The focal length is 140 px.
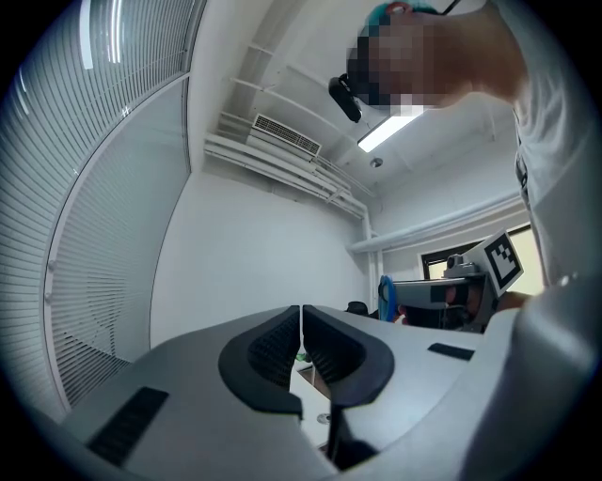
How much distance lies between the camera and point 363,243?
233.3 centimetres

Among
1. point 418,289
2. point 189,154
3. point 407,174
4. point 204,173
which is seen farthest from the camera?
point 407,174

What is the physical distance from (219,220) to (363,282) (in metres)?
2.732

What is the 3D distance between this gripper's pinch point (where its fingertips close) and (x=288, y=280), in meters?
1.838

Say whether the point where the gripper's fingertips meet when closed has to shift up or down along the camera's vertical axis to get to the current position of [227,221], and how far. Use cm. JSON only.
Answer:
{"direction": "up", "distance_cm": 28.6}

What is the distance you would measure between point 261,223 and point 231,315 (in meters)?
1.216

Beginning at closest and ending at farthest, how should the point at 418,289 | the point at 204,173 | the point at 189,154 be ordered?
the point at 418,289
the point at 189,154
the point at 204,173

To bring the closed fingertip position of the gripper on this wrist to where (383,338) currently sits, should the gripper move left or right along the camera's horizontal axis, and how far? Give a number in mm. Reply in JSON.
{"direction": "right", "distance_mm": 34}

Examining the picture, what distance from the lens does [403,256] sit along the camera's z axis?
6.999ft

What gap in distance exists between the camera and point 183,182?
119.9cm

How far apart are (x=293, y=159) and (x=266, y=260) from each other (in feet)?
4.521

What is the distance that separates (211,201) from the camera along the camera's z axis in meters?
1.610

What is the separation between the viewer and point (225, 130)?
1.523m

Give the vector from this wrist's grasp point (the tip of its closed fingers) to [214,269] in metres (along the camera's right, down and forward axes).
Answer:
(-0.983, 0.279, 1.322)

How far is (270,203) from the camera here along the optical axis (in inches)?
81.83

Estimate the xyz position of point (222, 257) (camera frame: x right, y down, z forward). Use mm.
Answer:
(-920, 212, 1514)

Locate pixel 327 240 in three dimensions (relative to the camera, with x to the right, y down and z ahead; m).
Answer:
(0.457, 0.023, 2.461)

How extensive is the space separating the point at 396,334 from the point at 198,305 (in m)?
1.744

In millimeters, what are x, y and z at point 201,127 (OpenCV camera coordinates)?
(-1018, -1149, 1036)

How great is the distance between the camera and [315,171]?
195.5cm

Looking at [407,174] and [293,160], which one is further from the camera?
[407,174]

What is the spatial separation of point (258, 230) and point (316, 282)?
114.3 centimetres

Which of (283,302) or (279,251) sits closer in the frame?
(283,302)

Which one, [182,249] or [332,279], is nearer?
[182,249]

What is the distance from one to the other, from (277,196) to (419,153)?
2.536 metres

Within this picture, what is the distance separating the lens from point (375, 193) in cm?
268.1

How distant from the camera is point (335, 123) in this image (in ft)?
5.600
